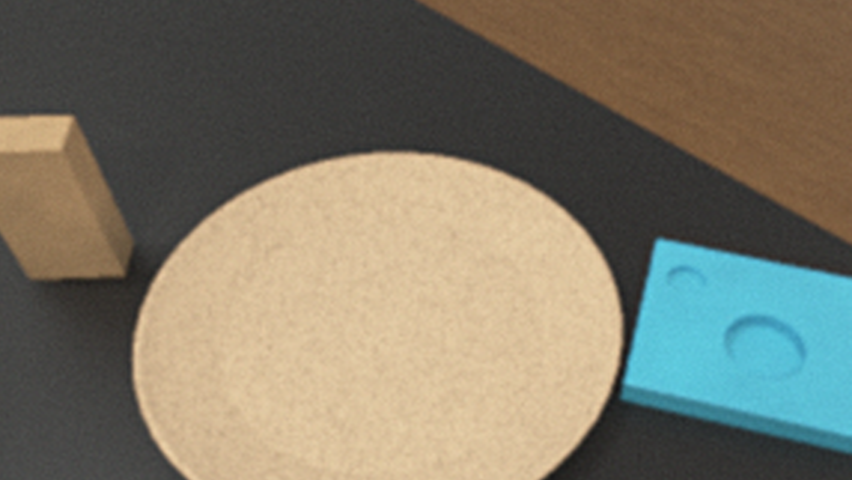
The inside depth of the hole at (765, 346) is 0.009 m.
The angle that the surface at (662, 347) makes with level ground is 0°.
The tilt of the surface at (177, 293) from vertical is 65°.
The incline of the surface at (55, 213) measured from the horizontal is 90°.
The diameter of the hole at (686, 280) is 0.019 m.
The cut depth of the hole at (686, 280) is 0.004 m.
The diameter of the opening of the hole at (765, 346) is 0.037 m.
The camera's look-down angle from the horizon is 46°.
